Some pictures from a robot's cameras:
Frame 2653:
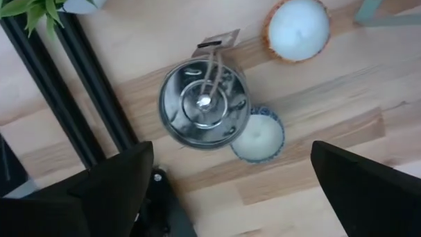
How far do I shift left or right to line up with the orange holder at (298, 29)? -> Roughly 72 millimetres to the right.
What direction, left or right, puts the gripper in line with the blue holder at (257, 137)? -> Should be right.
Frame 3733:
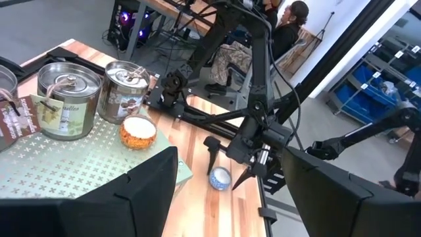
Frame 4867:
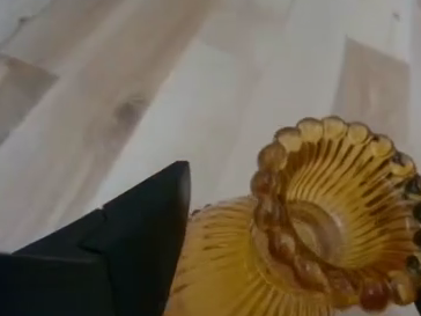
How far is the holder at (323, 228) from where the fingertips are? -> Something like 23 millimetres.
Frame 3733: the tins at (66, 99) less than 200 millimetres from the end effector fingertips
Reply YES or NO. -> NO
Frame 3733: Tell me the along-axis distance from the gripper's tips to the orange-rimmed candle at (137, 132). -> 245 millimetres forward.
